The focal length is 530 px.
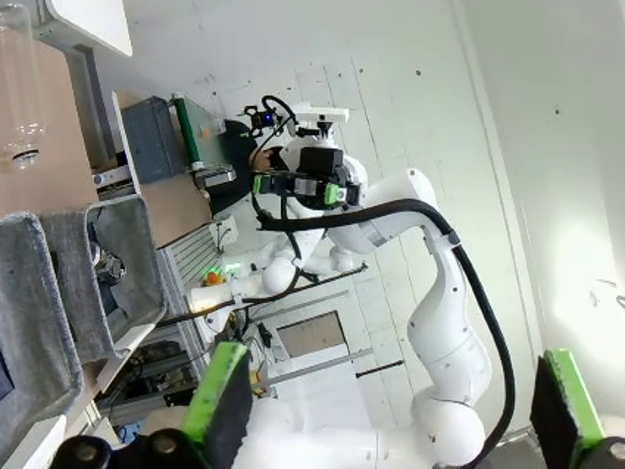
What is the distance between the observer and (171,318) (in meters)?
1.942

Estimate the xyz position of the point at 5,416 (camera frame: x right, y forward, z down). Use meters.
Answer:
(-0.349, 0.508, 0.203)

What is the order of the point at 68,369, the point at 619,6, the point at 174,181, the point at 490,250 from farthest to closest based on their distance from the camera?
the point at 490,250 > the point at 174,181 > the point at 619,6 > the point at 68,369

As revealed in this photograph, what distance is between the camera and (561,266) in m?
2.986

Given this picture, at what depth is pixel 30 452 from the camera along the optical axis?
1.468ft

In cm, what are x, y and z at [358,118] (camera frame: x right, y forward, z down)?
(29.6, 346.8, -76.9)

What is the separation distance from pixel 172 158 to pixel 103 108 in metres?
1.834

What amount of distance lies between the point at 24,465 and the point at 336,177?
53.9cm

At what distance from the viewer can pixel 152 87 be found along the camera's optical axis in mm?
3401

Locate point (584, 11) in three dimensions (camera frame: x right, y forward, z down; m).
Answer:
(1.179, 1.986, -0.987)

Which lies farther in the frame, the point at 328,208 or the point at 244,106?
the point at 244,106

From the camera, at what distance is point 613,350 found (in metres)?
2.562

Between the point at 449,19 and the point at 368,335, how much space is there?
7.313 ft

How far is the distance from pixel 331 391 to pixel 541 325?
85.30 inches

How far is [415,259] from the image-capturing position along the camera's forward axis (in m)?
3.521

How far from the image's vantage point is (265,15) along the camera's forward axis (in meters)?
3.308

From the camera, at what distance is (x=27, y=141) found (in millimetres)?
751

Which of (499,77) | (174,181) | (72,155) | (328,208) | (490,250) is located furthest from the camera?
(490,250)

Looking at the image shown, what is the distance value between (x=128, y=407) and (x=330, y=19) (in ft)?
8.613

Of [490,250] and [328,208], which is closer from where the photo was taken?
[328,208]

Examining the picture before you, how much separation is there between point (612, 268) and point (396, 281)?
4.818 feet

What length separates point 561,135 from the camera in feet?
8.404

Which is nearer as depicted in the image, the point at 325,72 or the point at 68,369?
the point at 68,369
